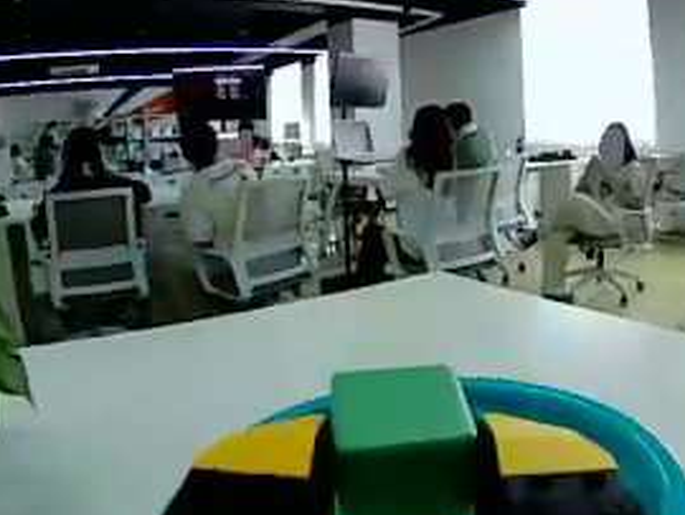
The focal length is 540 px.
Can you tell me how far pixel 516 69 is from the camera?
5.197 metres

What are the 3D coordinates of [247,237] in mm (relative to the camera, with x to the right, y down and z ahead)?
(-445, -89, 2472)

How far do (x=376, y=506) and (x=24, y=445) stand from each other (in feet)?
2.004

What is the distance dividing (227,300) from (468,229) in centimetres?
129.4

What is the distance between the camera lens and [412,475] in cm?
11.2

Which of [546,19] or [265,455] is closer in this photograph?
[265,455]

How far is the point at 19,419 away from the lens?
60.0 cm

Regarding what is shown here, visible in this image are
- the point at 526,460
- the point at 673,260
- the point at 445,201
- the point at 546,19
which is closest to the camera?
the point at 526,460

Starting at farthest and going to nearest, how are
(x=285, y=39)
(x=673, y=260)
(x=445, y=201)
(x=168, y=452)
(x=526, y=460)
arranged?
(x=285, y=39), (x=673, y=260), (x=445, y=201), (x=168, y=452), (x=526, y=460)

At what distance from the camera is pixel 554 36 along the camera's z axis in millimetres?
4895

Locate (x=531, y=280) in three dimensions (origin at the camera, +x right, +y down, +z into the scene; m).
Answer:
(1.254, 0.172, 3.412)

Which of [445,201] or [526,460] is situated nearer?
[526,460]

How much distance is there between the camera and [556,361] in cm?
71.7

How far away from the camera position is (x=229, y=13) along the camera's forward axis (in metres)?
5.451

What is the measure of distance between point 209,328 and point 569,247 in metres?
2.786

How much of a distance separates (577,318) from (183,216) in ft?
7.050

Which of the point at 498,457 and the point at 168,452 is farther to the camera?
the point at 168,452

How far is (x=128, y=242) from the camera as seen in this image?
8.065 feet

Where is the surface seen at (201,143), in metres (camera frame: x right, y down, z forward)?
(-0.740, -0.577, 2.668)

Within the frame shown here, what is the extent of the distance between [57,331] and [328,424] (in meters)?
3.040

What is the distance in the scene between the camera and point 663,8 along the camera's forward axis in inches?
151.45

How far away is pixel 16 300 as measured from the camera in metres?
2.531

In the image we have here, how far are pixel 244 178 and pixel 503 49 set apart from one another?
3994mm
